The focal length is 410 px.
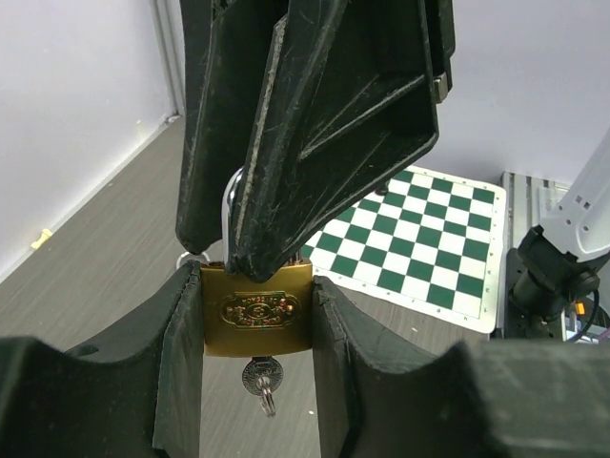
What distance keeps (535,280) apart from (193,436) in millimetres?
579

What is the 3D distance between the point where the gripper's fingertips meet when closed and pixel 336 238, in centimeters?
55.6

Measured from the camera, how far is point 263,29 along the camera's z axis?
0.136m

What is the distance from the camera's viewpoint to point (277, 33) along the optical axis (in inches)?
4.31

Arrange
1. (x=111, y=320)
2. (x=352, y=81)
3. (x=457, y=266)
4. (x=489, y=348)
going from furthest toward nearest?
(x=457, y=266) → (x=111, y=320) → (x=352, y=81) → (x=489, y=348)

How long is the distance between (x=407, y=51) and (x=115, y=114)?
0.799 m

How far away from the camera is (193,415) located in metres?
0.099

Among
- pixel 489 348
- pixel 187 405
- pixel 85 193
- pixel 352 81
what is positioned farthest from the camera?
pixel 85 193

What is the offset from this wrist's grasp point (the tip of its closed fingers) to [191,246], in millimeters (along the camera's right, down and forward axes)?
(-23, -13, -14)

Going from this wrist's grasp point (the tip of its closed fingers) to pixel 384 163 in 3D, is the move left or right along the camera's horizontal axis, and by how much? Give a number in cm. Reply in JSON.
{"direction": "right", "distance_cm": 4.1}

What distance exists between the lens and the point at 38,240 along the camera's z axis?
2.196 feet

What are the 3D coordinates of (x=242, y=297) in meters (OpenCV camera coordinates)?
(-0.020, 0.022, 0.130)

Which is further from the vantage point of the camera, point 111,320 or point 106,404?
point 111,320

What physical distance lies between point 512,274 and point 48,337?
26.97 inches

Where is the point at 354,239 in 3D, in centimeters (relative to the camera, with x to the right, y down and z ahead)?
(8.0, 1.7, 69.9)

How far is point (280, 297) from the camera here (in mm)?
132

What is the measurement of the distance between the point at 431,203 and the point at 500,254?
5.77 inches

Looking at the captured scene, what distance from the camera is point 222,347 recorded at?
0.133m

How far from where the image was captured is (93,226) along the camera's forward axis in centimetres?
69.7

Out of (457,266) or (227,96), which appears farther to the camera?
(457,266)

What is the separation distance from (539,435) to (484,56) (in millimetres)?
792

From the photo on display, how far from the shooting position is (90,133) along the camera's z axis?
740 mm

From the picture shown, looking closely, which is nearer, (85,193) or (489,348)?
(489,348)

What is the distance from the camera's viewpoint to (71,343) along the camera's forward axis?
1.780 ft

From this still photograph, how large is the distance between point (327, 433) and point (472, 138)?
0.811 m

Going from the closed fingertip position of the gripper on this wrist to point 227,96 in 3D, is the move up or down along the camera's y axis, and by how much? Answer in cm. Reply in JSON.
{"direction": "up", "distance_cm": 6.1}

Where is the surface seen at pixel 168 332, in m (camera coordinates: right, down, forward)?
(-0.029, 0.022, 0.085)
